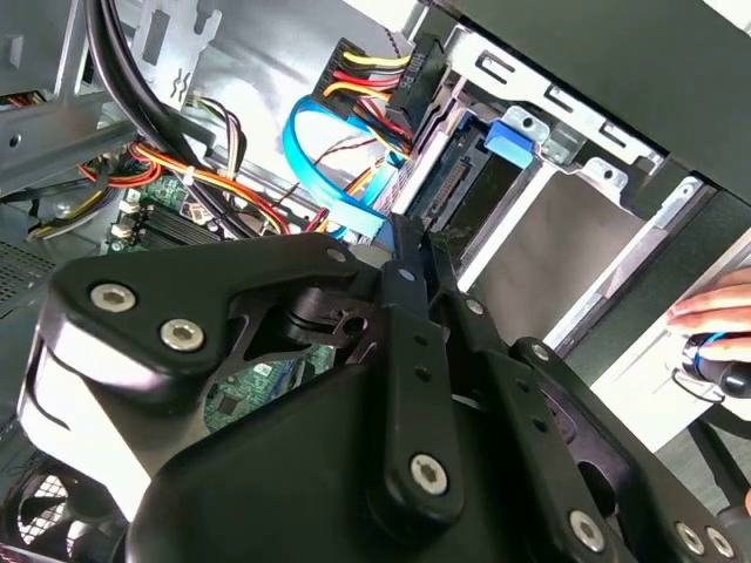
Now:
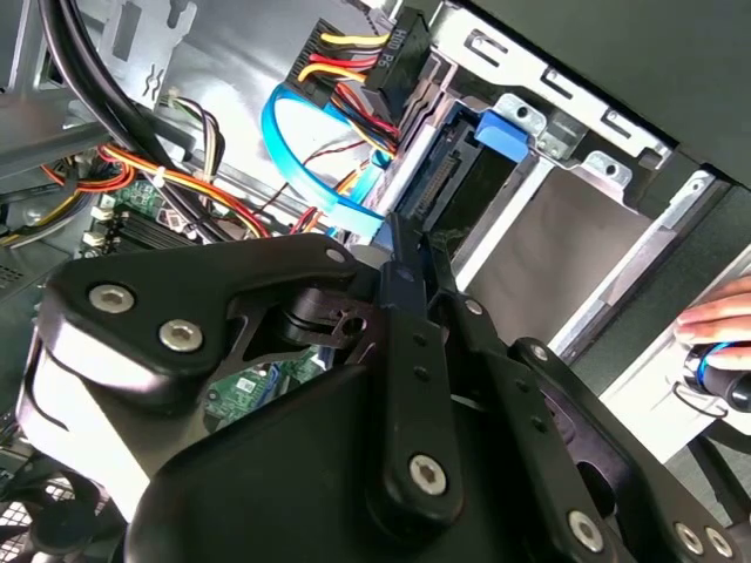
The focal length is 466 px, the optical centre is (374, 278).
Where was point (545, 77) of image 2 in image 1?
[548, 94]
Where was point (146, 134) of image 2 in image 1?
[175, 135]
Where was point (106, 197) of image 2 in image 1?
[132, 191]
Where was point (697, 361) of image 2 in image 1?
[695, 349]
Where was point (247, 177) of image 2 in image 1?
[265, 172]
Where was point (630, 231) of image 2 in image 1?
[627, 229]
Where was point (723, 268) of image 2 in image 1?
[709, 265]
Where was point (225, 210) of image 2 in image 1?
[245, 204]
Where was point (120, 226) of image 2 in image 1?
[145, 219]
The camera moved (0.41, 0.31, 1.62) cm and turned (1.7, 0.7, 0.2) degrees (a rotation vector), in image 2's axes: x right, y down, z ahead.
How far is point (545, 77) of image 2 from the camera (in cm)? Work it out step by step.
Match in image 1: (548, 94)
Lens distortion: small
With the camera's turn undone = (548, 94) rotated by (-1.7, -0.7, -0.2) degrees = (539, 110)
Shift in y = 110 - 77 = 33 px
Pixels from centre = 110 - 278 = -168 px
Depth = (focal length * move down - pixels from centre * move ahead) / shift = (466 * 0.31 - (-168) * 1.62) / 33 = (144.46 - (-272.16)) / 33 = 416.62 / 33 = 12.6 cm
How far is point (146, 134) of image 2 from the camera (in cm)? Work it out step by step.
Match in image 1: (175, 135)
Lens distortion: small
With the camera's turn undone = (175, 135) rotated by (-1.7, -0.7, -0.2) degrees = (170, 150)
Shift in x = 170 - 146 = 24 px
Pixels from centre = 170 - 374 = -204 px
Depth = (focal length * move right - pixels from centre * move ahead) / shift = (466 * 0.41 - (-204) * 1.62) / 24 = (191.06 - (-330.48)) / 24 = 521.54 / 24 = 21.7 cm
